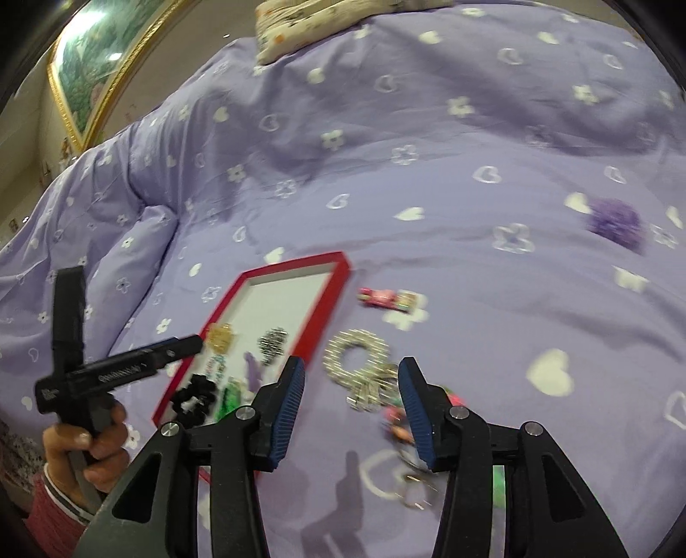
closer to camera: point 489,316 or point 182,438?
Point 182,438.

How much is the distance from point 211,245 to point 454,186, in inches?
~21.0 in.

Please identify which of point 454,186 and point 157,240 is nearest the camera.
Point 454,186.

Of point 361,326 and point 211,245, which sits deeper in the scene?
Point 211,245.

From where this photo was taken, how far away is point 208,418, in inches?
~10.0 in.

